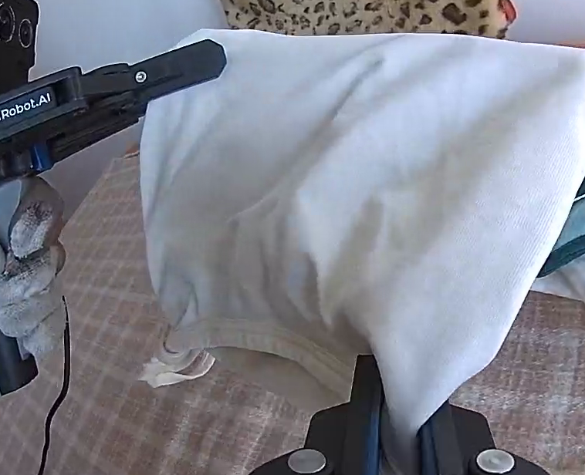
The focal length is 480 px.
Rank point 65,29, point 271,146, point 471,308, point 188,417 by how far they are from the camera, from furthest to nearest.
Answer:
point 65,29 → point 188,417 → point 271,146 → point 471,308

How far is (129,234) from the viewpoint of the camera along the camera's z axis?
0.595m

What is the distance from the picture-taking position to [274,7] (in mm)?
552

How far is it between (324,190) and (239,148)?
0.156ft

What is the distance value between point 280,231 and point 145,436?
11.16 inches

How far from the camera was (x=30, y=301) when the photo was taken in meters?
0.214

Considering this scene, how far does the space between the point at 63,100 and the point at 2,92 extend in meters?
0.076

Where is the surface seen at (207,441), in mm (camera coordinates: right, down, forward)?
(-64, 141, 309)

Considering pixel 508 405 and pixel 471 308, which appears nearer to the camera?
pixel 471 308

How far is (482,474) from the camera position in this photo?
0.066 metres

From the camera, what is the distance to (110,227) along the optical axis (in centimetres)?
65.1

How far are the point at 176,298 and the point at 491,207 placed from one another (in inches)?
4.35

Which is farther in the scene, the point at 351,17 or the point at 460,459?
the point at 351,17

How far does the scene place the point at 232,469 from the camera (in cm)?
28.2

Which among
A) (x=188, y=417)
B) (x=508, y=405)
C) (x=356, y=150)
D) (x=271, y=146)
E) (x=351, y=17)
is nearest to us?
(x=356, y=150)

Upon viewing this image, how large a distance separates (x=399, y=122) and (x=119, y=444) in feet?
1.149

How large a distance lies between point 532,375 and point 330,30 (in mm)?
449

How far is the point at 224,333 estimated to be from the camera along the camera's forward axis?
0.148 meters

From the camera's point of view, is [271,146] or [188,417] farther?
[188,417]

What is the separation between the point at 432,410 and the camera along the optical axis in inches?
3.67

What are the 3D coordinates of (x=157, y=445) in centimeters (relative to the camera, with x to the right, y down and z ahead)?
(-11.1, 15.7, 33.3)

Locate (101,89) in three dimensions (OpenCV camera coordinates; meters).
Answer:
(-0.079, -0.058, 0.173)

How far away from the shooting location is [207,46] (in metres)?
0.197
